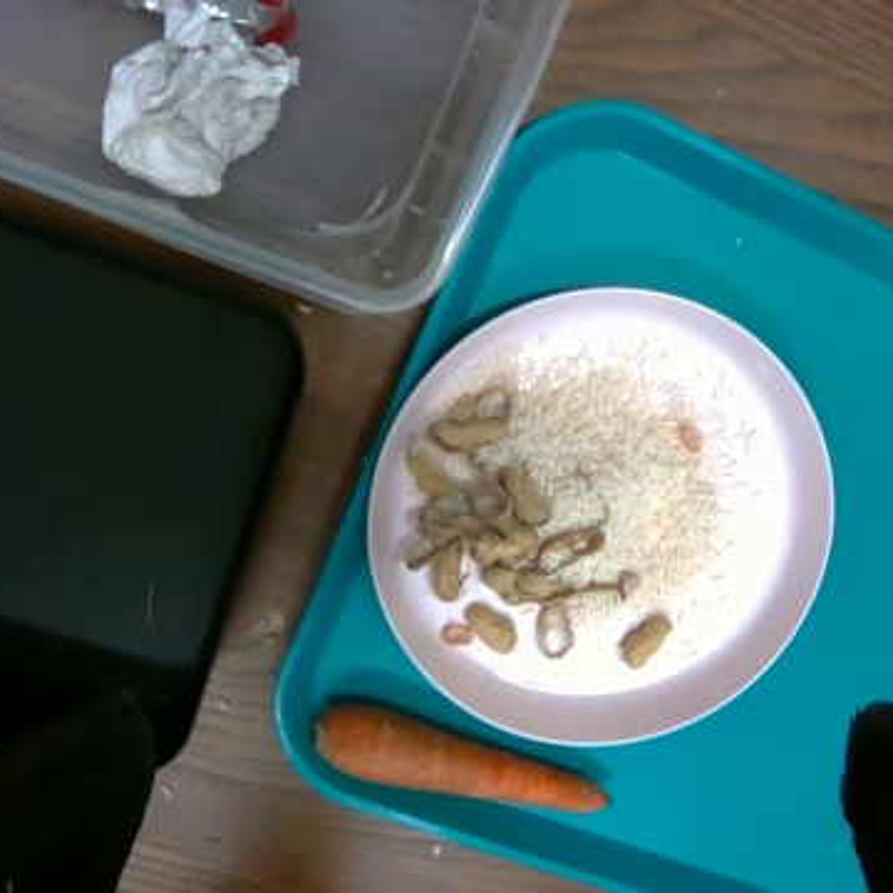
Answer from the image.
- Suppose a sheet of paper hides the photo's right half. Would most of the white plate at (606,703) be hidden?
= yes
- If the white plate at (606,703) were pushed sideways toward the image's middle, would it go right or left?
= left
